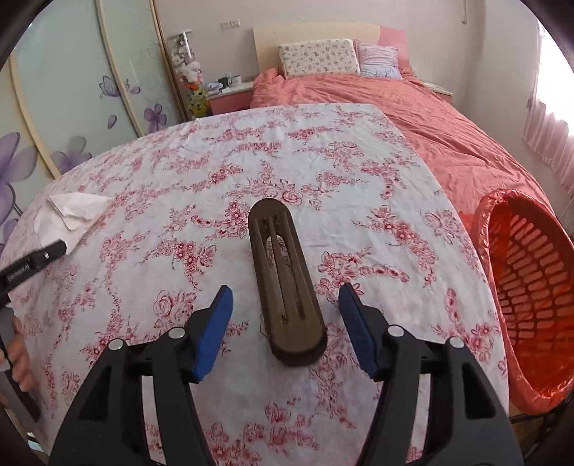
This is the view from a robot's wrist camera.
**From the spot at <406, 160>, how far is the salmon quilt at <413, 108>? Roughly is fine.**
121 centimeters.

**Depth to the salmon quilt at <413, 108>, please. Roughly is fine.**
100 centimeters.

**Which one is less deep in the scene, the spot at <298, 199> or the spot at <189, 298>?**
The spot at <189, 298>.

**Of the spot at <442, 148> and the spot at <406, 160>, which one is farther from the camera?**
The spot at <442, 148>.

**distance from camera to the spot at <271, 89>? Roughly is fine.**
126 centimeters.

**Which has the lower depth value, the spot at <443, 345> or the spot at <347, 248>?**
The spot at <443, 345>.

